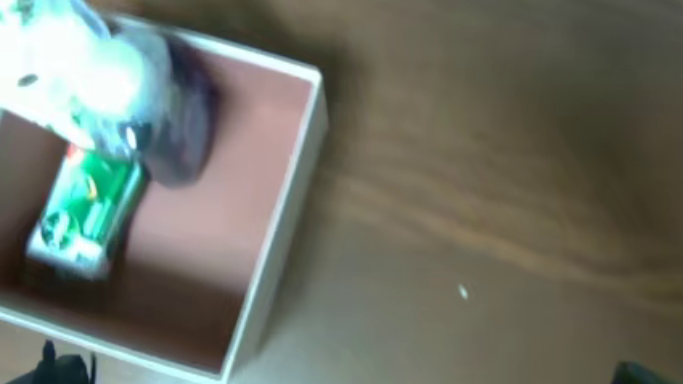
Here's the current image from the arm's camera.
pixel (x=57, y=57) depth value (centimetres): 25.5
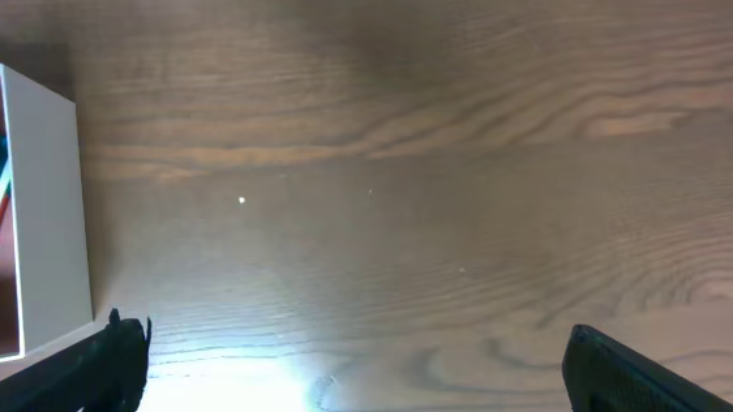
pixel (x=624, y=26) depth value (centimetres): 44.1
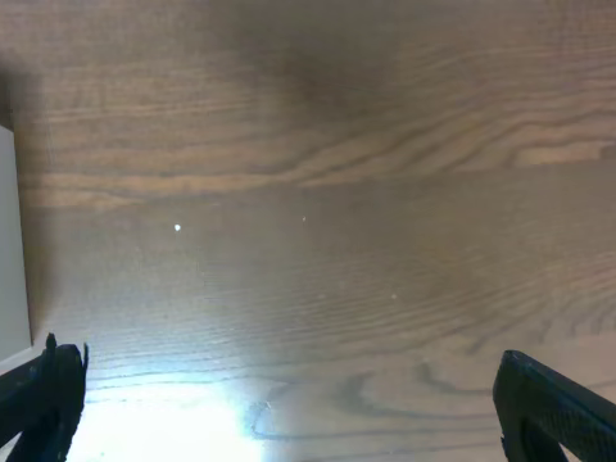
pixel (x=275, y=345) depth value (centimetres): 38.1
